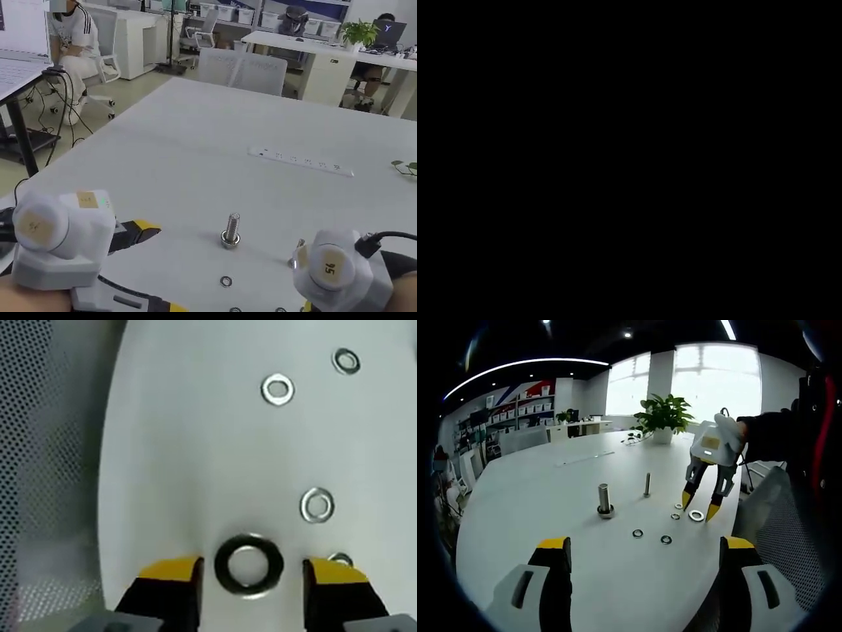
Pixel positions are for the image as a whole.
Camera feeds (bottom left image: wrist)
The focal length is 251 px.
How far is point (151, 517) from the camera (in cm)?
12.9
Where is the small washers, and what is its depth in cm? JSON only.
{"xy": [278, 390], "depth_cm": 14.0}
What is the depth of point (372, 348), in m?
0.145
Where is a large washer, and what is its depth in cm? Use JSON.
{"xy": [249, 565], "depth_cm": 12.3}
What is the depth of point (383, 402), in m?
0.138
